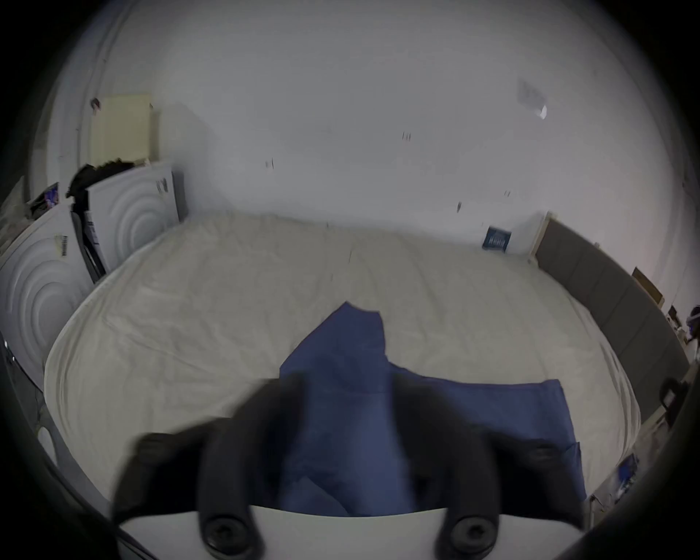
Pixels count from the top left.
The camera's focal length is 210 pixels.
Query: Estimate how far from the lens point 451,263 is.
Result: 73.2 cm
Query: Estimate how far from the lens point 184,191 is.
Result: 95.1 cm
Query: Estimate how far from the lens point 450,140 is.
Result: 75.7 cm
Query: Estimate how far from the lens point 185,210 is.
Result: 102.0 cm
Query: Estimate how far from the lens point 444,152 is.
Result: 79.3 cm
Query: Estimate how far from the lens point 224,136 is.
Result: 78.8 cm
